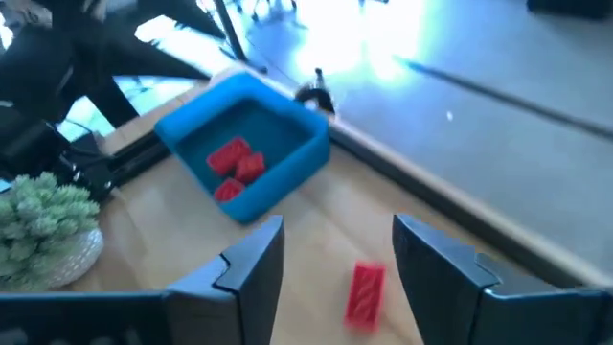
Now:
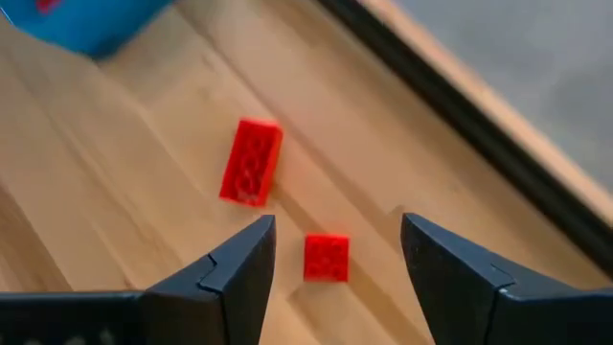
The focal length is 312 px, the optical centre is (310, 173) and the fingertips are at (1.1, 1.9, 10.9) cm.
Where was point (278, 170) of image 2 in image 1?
[384, 303]
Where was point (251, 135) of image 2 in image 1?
[364, 274]
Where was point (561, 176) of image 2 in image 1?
out of view
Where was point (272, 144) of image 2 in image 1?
[380, 281]
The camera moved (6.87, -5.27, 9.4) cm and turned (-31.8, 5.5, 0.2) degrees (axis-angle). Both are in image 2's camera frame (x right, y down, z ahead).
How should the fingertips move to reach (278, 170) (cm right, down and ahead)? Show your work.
Same point in image 1: (384, 303)
Lens distortion: small
With the camera's turn undone = (384, 303) rotated by (31.8, -5.5, -0.2) degrees = (349, 122)
Disparity in x = 349 - 278 = 71 px
Pixels from centre = 349 - 310 = 39 px
Depth = (focal length × move right - pixels from centre × move ahead) / disparity = (312 × 6.87 - 39 × 9.4) / 71 = (2143.44 - 366.6) / 71 = 1776.84 / 71 = 25.0 cm
Right of the camera = (x - centre x) × depth / focal length = (278 - 310) × 25.0 / 312 = -2.6 cm
Down from the camera = (y - centre y) × depth / focal length = (170 - 173) × 25.0 / 312 = -0.2 cm
Offset = (right, down, depth) - fingertips = (-2.6, -0.2, 25.0) - (1.1, 1.9, 10.9) = (-3.7, -2.1, 14.1) cm
Between the fingers? no
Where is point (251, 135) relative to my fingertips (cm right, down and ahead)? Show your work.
Same point in image 1: (364, 274)
Lens distortion: small
With the camera's turn undone = (364, 274) rotated by (31.8, -5.5, -0.2) degrees = (332, 96)
Disparity in x = 332 - 251 = 81 px
Pixels from centre = 332 - 310 = 22 px
Depth = (focal length × move right - pixels from centre × move ahead) / disparity = (312 × 6.87 - 22 × 9.4) / 81 = (2143.44 - 206.8) / 81 = 1936.64 / 81 = 23.9 cm
Right of the camera = (x - centre x) × depth / focal length = (251 - 310) × 23.9 / 312 = -4.5 cm
Down from the camera = (y - centre y) × depth / focal length = (135 - 173) × 23.9 / 312 = -2.9 cm
Offset = (right, down, depth) - fingertips = (-4.5, -2.9, 23.9) - (1.1, 1.9, 10.9) = (-5.6, -4.8, 13.0) cm
Between the fingers? no
